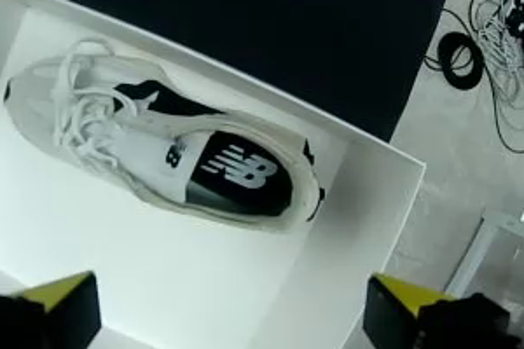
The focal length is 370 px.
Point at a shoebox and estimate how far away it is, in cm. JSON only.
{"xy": [226, 316], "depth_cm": 37.3}
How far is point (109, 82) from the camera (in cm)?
28.6
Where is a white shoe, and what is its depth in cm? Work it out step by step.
Pixel: (102, 110)
Opposite edges: (138, 196), (186, 98)
Size in pixels = sqrt((186 - 138)**2 + (196 - 98)**2) = 109 px
Real size ~ 8.4 cm
Distance from the camera = focal length * real size / size in pixels = 370 * 8.4 / 109 = 28.5 cm
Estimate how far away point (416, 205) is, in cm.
113.4
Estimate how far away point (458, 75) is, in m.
1.072
